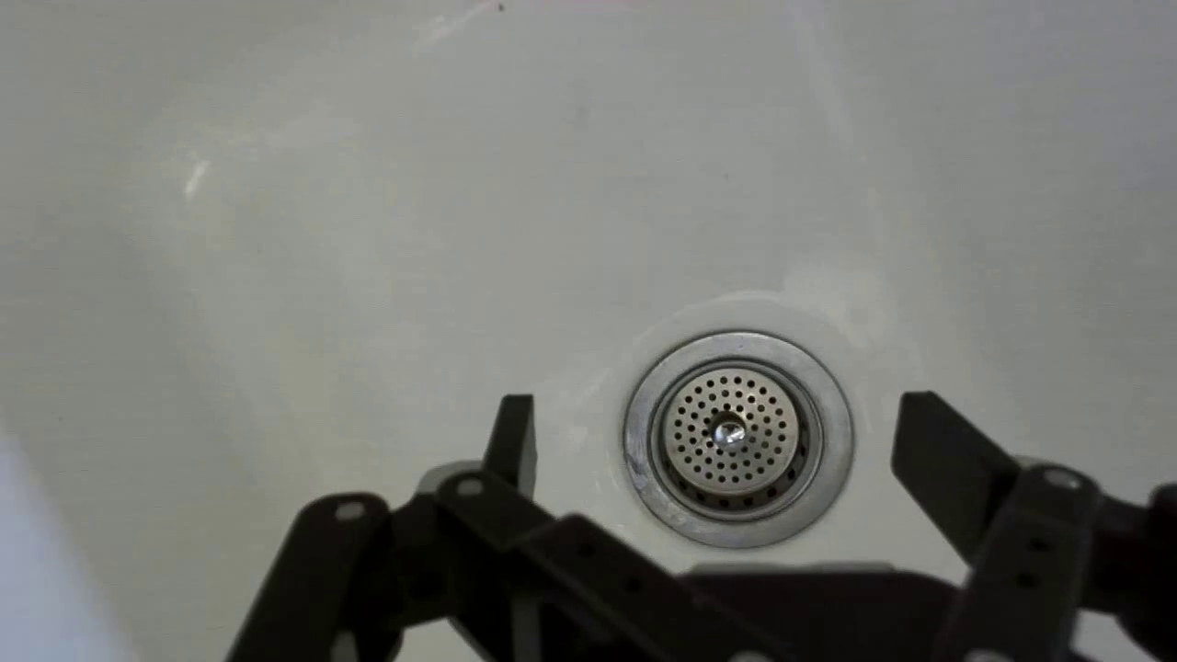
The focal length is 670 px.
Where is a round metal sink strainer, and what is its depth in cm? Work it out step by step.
Pixel: (737, 421)
Edge pixels: (624, 439), (851, 439)
Span in the image = 851 − 624 = 227 px
Actual span ≈ 11.1 cm
Depth = focal length × actual span / span in the image = 670 × 11.1 / 227 = 32.8 cm
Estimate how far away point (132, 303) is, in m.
0.306
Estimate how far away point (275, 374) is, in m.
0.343
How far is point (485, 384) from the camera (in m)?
0.339
